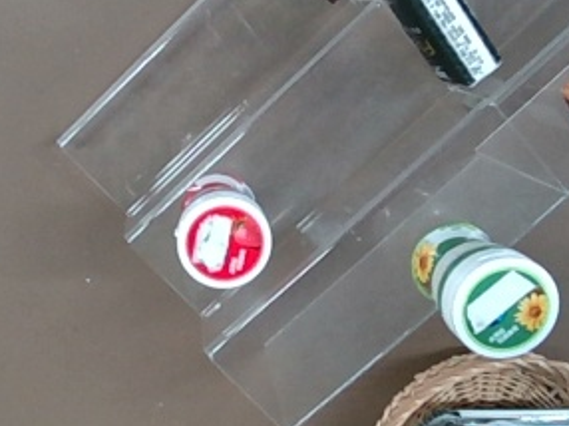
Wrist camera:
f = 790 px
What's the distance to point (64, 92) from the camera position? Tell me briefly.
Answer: Maybe 57.3 centimetres.
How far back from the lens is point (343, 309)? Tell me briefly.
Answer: It's 55.6 centimetres away.
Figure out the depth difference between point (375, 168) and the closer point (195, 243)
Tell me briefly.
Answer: 20.4 centimetres behind.
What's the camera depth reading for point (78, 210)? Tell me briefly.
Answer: The camera is 59.6 centimetres from point (78, 210).
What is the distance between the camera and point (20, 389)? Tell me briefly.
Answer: It's 62.6 centimetres away.
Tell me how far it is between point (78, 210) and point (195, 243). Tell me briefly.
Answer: Roughly 21.7 centimetres.
